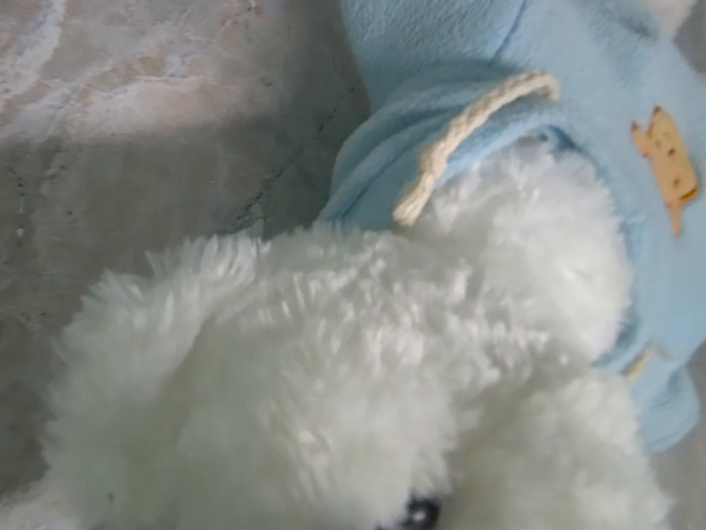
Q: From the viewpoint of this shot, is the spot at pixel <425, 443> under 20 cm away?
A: Yes
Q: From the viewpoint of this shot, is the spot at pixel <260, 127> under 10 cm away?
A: No
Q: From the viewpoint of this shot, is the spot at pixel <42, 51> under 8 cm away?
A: No
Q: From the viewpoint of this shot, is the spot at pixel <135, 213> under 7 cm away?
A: No
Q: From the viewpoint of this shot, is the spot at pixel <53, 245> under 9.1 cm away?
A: No
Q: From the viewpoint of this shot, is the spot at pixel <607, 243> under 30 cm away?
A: Yes
